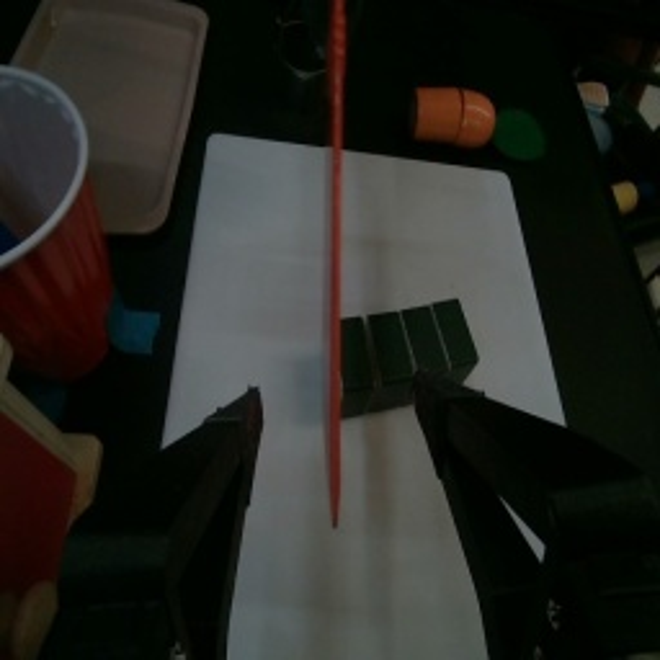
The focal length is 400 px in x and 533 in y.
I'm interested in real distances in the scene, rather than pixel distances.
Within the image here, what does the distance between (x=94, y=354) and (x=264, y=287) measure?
0.13 metres

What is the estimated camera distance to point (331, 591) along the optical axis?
249 mm

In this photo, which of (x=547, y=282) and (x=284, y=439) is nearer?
(x=284, y=439)

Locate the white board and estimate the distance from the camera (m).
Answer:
(259, 259), 0.337 m

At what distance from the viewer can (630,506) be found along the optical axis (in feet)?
0.23

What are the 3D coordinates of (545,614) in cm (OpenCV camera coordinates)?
(3.7, 3.6, 6.8)

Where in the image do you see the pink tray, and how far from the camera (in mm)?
(104, 65), 400 mm

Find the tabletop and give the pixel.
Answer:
(581, 310)

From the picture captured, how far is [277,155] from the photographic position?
383 mm

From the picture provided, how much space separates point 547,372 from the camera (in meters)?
0.33

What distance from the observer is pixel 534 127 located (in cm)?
43.8

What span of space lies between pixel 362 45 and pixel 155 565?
496 mm

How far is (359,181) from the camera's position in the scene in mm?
383

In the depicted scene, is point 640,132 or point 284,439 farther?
point 640,132

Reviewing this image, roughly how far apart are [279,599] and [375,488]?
0.269 feet

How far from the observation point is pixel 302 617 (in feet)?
0.80

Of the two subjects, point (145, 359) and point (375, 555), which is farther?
point (145, 359)

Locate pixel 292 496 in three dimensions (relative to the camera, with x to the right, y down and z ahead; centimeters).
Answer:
(-2.6, 8.0, 26.8)

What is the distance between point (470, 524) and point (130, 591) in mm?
84

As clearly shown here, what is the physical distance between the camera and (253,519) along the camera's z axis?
260 mm
